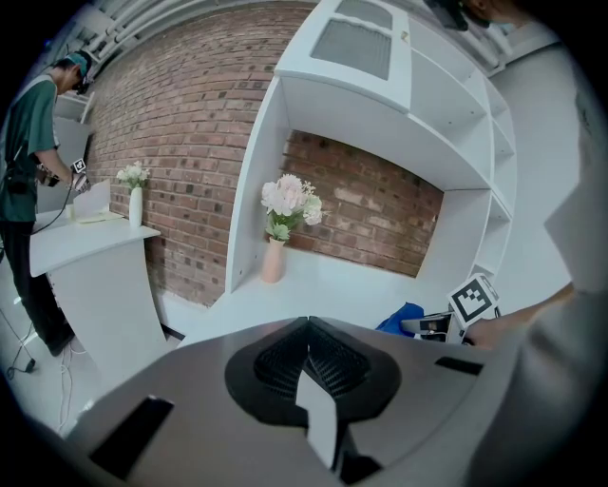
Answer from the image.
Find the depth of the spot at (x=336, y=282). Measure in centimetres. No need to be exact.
54
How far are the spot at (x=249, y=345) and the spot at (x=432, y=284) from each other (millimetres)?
684
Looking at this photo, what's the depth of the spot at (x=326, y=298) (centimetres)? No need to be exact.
42
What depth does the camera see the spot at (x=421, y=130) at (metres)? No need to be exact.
0.24
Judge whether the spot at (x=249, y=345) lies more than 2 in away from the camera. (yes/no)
Yes.
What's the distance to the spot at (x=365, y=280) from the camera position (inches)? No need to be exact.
22
